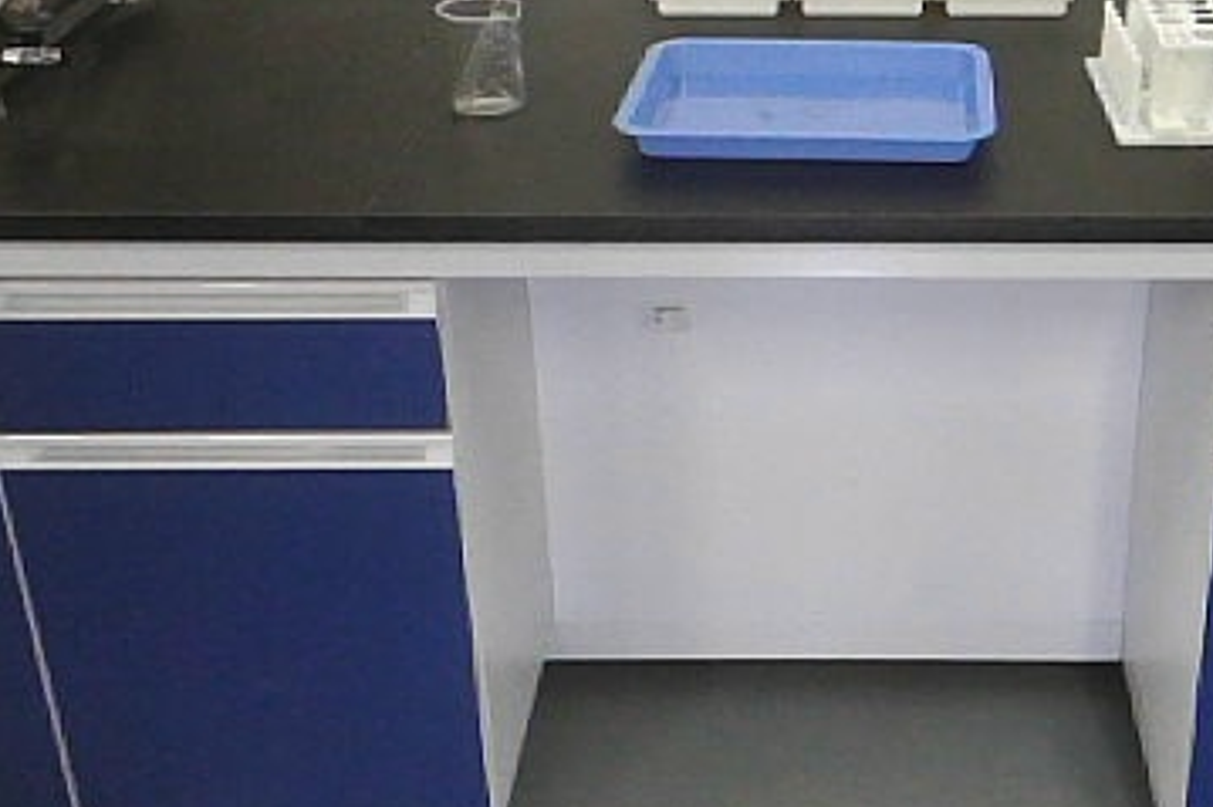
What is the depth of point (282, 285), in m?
1.39
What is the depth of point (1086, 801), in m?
1.83
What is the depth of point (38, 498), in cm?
147.9
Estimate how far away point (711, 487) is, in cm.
186.3
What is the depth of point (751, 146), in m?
1.43
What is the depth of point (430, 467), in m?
1.45
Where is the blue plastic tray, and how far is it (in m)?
(832, 89), 1.600 m
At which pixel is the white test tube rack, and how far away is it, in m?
(1160, 72), 1.461 m
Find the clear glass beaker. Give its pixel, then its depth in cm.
(484, 25), 149.0 cm
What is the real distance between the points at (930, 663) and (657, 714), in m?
0.33
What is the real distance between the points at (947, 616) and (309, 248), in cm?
88.9
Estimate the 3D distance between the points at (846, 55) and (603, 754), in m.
0.85
